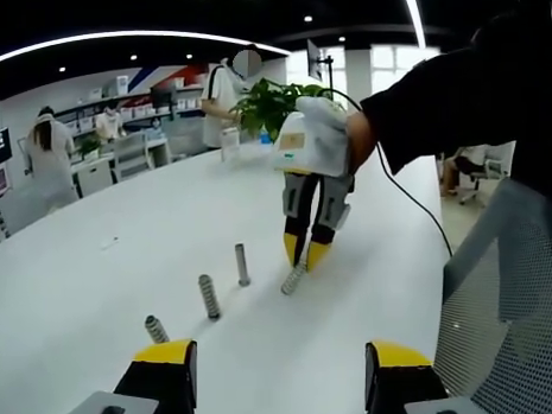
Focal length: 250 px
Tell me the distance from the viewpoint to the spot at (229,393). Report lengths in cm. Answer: ~17.4 centimeters
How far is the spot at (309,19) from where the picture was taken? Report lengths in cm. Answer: ~370.4 centimeters
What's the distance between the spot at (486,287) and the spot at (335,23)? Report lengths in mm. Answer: ~5117 millimeters
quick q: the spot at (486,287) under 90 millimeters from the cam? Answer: no
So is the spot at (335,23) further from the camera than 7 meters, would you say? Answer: no
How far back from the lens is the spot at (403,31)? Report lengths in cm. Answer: ~331.3 centimeters
